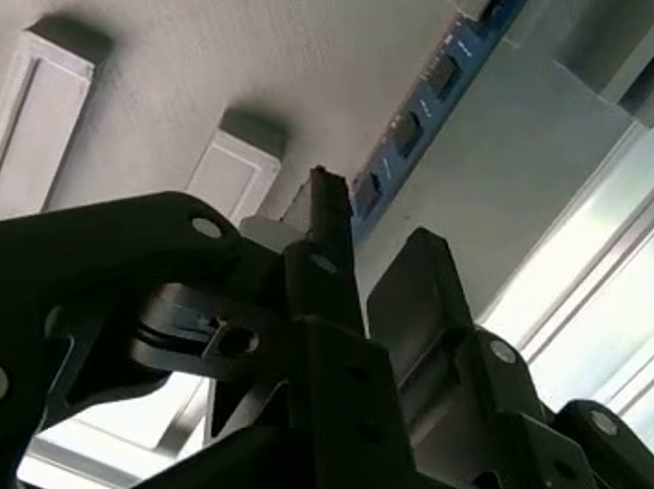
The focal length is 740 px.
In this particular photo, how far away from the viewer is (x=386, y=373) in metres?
0.10

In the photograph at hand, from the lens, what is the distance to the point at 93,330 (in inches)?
3.93

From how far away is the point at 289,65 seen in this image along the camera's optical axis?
0.18m

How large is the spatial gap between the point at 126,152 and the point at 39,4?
0.04m

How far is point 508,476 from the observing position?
95 millimetres

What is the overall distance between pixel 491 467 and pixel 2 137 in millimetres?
134

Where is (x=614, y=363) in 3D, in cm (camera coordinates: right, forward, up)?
(8.9, 22.8, -3.7)

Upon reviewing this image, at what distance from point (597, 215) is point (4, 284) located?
164 mm

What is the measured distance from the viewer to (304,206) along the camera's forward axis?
0.14 meters

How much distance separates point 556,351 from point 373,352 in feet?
0.47

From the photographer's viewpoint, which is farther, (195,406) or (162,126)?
(195,406)

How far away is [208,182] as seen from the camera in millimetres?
181

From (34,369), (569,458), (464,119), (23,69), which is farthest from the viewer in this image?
(464,119)

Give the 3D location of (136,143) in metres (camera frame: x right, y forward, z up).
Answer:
(-0.048, 0.185, 0.025)

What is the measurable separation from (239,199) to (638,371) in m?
0.14

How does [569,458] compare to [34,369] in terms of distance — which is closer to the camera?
[34,369]

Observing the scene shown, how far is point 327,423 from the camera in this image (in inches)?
3.19

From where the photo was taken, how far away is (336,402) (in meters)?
0.09

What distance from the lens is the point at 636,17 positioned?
15.9cm

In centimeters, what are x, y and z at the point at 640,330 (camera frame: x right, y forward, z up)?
(9.4, 22.2, -2.6)

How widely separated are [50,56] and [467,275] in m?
0.12

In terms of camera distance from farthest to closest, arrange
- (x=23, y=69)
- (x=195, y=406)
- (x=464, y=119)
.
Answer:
(x=195, y=406)
(x=464, y=119)
(x=23, y=69)

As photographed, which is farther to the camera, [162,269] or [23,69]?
[23,69]
